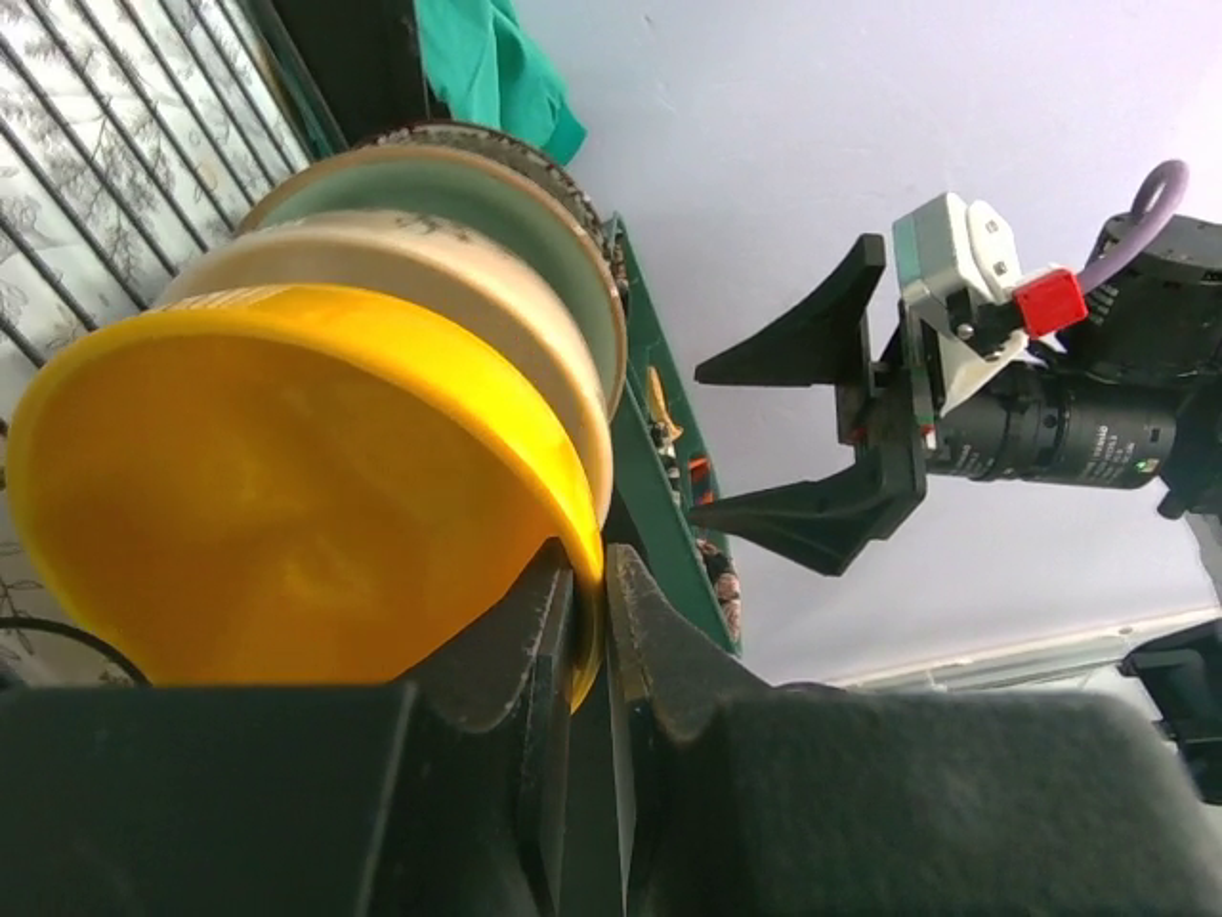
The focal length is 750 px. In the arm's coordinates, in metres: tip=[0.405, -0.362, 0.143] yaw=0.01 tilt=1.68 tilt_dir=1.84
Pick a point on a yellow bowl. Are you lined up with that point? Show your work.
Yellow bowl: pixel (287, 486)
Where the gripper would land if it went straight down: (302, 643)
Offset right in the picture ≈ -0.027 m
Offset up in the picture ≈ 0.021 m
Picture right, in the arm's axes = (cos(yaw), sin(yaw)) = (cos(0.01), sin(0.01)) = (1.000, 0.010)
Picture up, in the arm's axes = (-sin(yaw), cos(yaw)) = (-0.010, 1.000)
Move = offset right × picture right + offset up × picture up = -0.027 × (1.000, 0.010) + 0.021 × (-0.010, 1.000) = (-0.027, 0.021) m
New position = tip + move = (0.405, -0.362) + (-0.027, 0.021) = (0.378, -0.341) m
Distance to move = √((-0.027)² + 0.021²) = 0.034 m
Lined up (within 0.02 m)? 0.034 ≥ 0.02, so no
